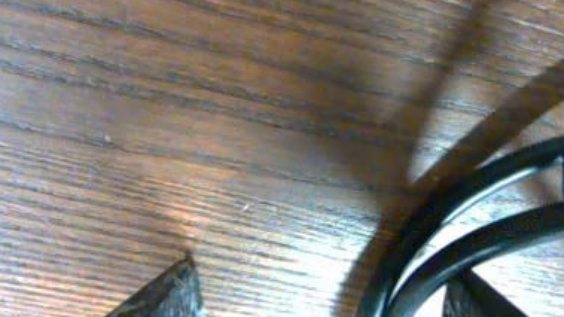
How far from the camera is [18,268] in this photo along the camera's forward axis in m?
0.098

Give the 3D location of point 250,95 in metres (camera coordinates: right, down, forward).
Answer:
(-0.005, -0.011, 0.087)

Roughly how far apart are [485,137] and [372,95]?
2.6cm

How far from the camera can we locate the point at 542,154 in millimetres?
92

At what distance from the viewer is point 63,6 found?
79 millimetres

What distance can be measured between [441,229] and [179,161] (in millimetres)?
54

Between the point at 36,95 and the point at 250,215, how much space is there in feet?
0.141

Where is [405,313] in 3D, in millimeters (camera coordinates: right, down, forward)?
(26, 33, 103)

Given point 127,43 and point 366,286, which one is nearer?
point 127,43

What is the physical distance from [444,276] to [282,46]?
0.056 metres

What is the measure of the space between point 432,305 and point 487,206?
0.090ft

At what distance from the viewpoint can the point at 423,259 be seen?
10.4 cm

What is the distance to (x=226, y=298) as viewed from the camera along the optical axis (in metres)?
0.105

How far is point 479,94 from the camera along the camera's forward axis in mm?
90

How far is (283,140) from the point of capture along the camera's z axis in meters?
0.091

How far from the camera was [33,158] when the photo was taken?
0.089 m

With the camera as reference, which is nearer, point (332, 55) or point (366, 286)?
point (332, 55)

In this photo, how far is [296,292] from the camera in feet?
0.347

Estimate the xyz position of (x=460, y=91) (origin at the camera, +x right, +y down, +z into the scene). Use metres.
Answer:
(0.034, -0.013, 0.089)

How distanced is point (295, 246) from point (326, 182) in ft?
0.051
